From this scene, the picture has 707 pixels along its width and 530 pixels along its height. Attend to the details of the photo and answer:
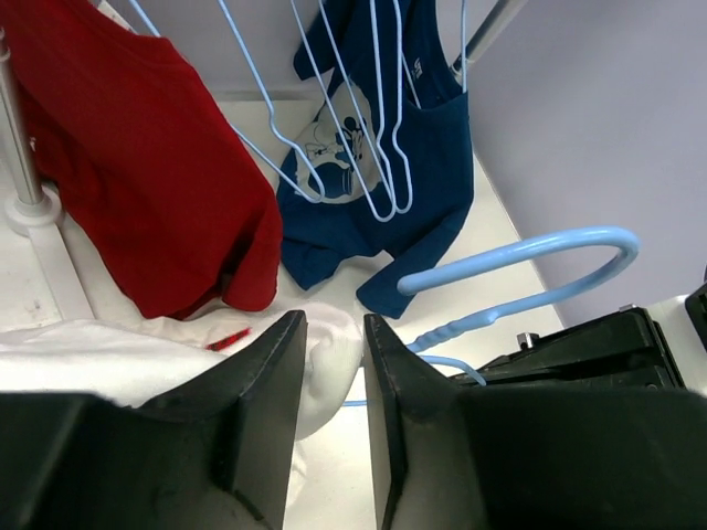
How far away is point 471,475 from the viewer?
0.037 meters

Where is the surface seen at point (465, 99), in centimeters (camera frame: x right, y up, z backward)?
(12.2, 18.0, -45.0)

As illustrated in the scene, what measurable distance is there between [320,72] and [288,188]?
0.661 ft

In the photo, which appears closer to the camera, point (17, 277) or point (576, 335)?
point (576, 335)

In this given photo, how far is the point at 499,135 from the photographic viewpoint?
928 millimetres

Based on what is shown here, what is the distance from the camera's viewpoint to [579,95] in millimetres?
774

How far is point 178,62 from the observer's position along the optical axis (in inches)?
12.17

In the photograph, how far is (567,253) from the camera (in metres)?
0.856

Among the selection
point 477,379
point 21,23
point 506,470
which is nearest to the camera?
point 506,470

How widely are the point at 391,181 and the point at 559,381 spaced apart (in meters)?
0.379

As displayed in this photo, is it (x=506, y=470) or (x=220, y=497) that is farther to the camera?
(x=220, y=497)

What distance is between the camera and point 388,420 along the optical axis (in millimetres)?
69

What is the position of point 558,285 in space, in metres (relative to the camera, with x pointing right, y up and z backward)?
(0.431, -0.028, -0.885)

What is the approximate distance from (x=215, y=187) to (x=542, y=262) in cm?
73.7

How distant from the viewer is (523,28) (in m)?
0.835

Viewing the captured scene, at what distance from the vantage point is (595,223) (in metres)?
0.798

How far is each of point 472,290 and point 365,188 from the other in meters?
0.284
